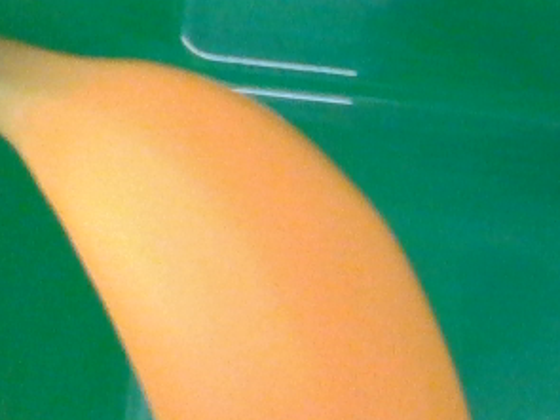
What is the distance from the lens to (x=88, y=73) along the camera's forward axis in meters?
0.140

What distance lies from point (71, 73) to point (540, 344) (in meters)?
0.164

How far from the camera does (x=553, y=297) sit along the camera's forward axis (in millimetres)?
270

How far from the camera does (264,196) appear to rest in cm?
12.8

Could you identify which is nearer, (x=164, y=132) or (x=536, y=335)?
(x=164, y=132)

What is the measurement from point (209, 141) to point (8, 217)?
0.099 meters

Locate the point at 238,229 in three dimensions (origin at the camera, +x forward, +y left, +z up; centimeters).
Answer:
(12.5, 0.4, -0.2)

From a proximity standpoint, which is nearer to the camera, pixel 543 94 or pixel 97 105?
pixel 97 105

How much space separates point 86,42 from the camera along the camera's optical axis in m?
0.237

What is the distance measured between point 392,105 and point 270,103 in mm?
29

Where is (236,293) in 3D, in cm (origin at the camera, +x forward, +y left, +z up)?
(12.2, 0.5, -0.9)

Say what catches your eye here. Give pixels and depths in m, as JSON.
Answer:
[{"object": "yellow banana", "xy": [259, 337], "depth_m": 0.121}]

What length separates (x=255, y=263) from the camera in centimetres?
12.3

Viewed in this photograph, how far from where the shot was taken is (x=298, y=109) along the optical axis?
0.274m

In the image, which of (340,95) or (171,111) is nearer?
(171,111)

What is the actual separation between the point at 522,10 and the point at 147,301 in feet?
0.317

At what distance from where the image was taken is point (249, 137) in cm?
13.3

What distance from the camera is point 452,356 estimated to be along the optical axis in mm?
274
